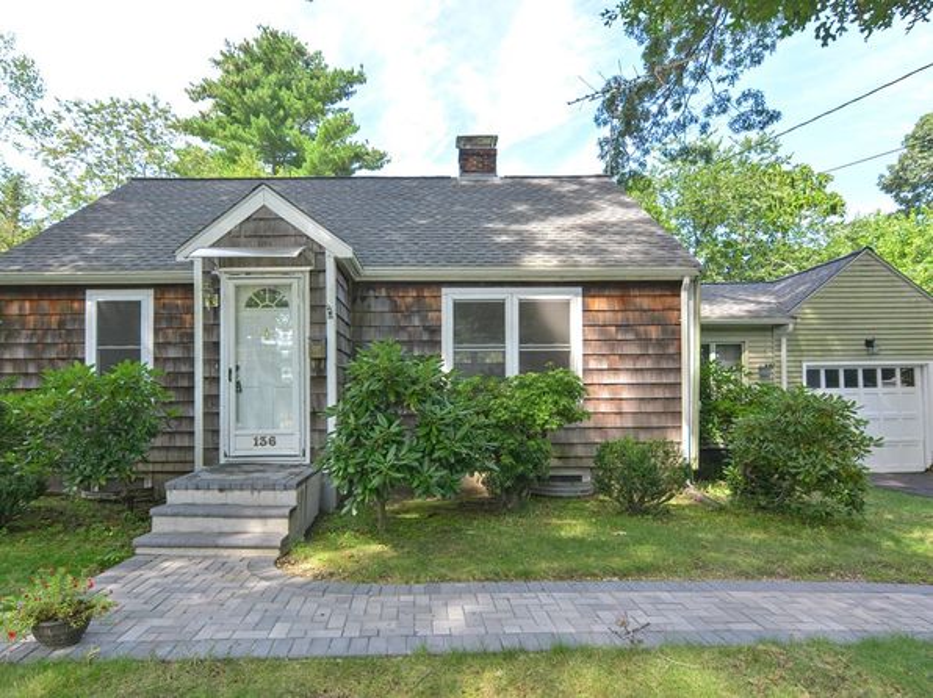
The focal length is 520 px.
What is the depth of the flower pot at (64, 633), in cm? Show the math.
Edge pixels: (31, 630), (86, 630)
Real size ≈ 30.7 cm
Apparent size = 86 - 31 = 55 px
Distance from the camera = focal length × real size / apparent size = 520 × 30.7 / 55 = 290.3 cm
